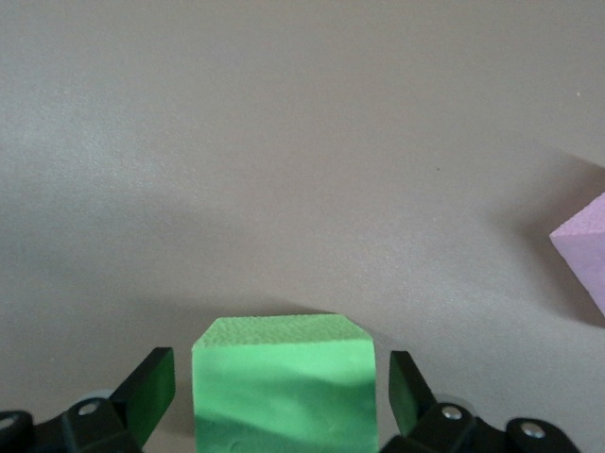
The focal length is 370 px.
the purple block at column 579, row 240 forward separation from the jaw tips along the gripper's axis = 1.9 cm.
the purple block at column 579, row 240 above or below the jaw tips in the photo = Above.
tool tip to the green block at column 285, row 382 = 5.0 cm.
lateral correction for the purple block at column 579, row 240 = Right.
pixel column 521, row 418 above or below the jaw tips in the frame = Below.
